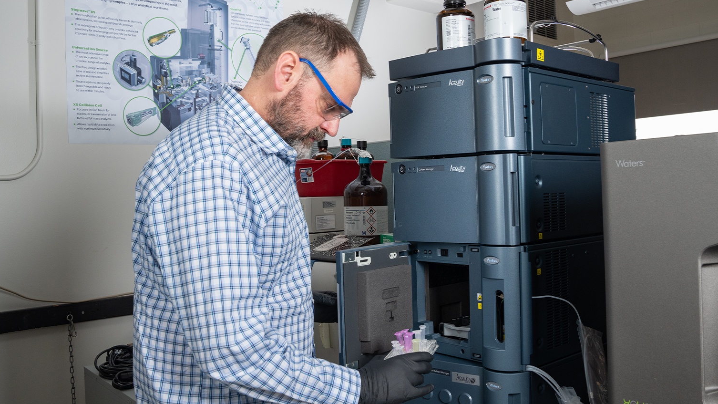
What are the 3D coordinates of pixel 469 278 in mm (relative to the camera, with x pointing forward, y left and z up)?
(1229, -236, -163)

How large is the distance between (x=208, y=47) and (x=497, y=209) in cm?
170

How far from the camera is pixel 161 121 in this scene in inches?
92.1

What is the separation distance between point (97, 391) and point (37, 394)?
35cm

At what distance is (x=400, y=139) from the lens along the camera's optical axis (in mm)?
1334

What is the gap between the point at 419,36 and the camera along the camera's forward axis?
10.8 ft

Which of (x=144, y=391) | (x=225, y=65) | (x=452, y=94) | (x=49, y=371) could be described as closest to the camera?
(x=144, y=391)

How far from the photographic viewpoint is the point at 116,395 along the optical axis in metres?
1.75

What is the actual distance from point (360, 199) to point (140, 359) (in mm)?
894

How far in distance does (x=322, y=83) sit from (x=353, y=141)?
6.02ft

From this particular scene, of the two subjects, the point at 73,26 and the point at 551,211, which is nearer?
the point at 551,211

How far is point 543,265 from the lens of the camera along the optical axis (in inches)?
48.2

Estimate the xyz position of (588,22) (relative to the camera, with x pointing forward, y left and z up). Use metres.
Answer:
(4.14, -1.68, 1.31)

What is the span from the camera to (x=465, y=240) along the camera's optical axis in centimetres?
122

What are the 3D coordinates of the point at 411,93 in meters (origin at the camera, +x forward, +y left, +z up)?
(1.30, -0.12, 0.24)

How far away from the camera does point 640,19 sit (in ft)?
12.7

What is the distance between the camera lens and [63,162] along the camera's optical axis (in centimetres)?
212

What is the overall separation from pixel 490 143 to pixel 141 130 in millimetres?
1601

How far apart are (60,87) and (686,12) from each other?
144 inches

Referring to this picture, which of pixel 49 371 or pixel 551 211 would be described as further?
pixel 49 371

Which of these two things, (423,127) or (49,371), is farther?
(49,371)

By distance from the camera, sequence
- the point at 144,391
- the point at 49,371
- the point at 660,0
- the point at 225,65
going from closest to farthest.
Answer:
the point at 144,391 → the point at 49,371 → the point at 225,65 → the point at 660,0

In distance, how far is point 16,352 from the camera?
201cm
